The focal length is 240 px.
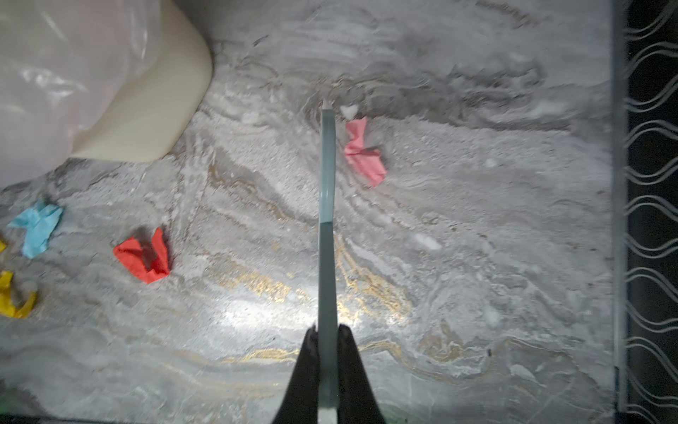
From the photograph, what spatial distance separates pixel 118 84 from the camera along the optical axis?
156 mm

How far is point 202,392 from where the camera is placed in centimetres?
33.2

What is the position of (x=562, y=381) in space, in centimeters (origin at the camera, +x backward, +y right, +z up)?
(-27.8, 27.7, -19.1)

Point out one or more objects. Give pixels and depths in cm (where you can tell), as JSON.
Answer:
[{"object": "pink paper scrap", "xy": [363, 154], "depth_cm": 28.7}, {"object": "pale blue brush", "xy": [327, 184]}]

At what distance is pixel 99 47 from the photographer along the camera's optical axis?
5.43 inches

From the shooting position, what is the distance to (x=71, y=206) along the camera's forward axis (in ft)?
1.140

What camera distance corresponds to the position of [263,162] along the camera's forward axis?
31.3 centimetres

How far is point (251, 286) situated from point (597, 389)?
1.400ft

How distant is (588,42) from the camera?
0.869ft

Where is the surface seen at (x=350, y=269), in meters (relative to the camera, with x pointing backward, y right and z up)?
(-0.304, 0.031, -0.076)

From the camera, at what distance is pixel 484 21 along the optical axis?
0.908 ft

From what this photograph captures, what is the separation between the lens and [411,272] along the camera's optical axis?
29.5cm

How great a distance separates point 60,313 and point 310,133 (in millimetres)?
449

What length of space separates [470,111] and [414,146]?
75 millimetres

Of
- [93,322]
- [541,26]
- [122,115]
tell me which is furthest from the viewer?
[93,322]

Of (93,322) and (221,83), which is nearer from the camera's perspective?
(221,83)

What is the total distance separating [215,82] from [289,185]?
16.4 cm
